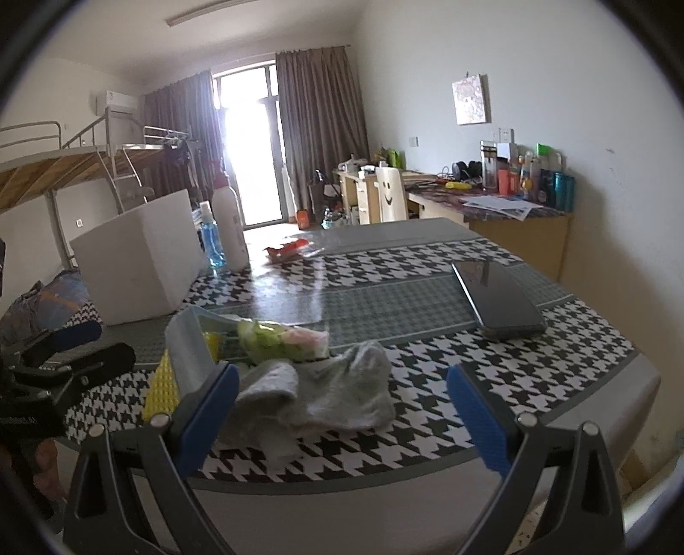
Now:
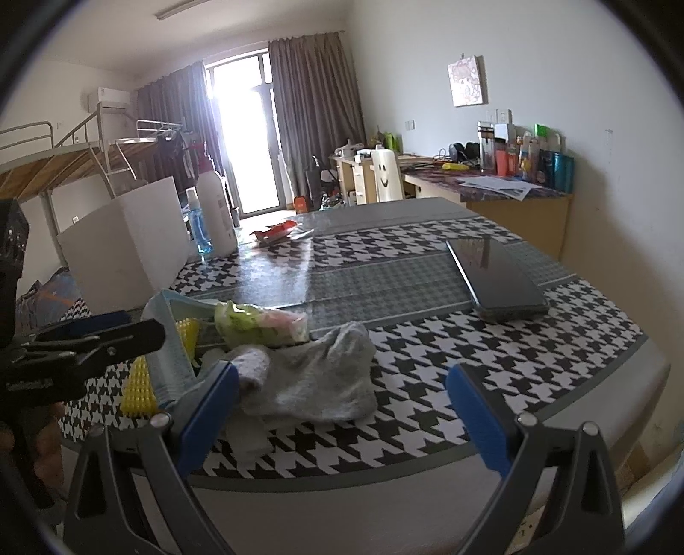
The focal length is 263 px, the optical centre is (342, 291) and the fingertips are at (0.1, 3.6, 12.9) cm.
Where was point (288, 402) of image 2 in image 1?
[318, 413]
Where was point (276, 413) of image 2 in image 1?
[308, 422]
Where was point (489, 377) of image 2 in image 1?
[492, 389]
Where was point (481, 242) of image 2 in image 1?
[483, 262]
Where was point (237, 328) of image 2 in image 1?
[262, 344]
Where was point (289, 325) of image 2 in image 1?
[313, 342]
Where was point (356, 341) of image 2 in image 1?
[375, 357]
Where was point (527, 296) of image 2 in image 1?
[527, 316]
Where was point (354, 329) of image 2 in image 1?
[373, 347]
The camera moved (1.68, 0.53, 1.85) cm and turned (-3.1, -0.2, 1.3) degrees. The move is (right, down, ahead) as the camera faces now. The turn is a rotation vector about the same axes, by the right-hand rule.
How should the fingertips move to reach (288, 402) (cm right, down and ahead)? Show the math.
Same point in image 1: (318, 413)
Lens distortion: too large to triangulate
Depth by eye ~ 13.0 cm
Right of the camera ~ -2.9 cm
Down from the camera ~ 6.0 cm
Offset = (right, down, depth) - fingertips = (-2.9, 6.0, 13.0) - (0.1, 3.6, 12.9) = (-3.0, 2.4, 0.1) cm
Would closing now pinch that exact spot? no
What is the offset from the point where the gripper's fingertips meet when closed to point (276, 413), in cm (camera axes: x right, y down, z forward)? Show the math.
Same point in image 1: (308, 422)
Lens distortion: large, but it mostly cancels out here
With the camera's turn undone = (308, 422) rotated by (3.1, 0.2, -1.3) degrees = (313, 405)
Shift in x = 313 - 276 = 37 px
Pixels from centre = 313 - 342 = -29 px
Depth = (focal length * move right - pixels from centre * move ahead) / shift = (263 * 1.68 - (-29) * 1.85) / 37 = (441.84 - (-53.65)) / 37 = 495.49 / 37 = 13.4 cm
Right of the camera ~ -3.8 cm
Down from the camera ~ 6.9 cm
Offset = (right, down, depth) - fingertips = (-3.8, 6.9, 13.4) - (0.1, 3.6, 12.9) = (-3.9, 3.3, 0.5) cm
Would closing now pinch that exact spot? no
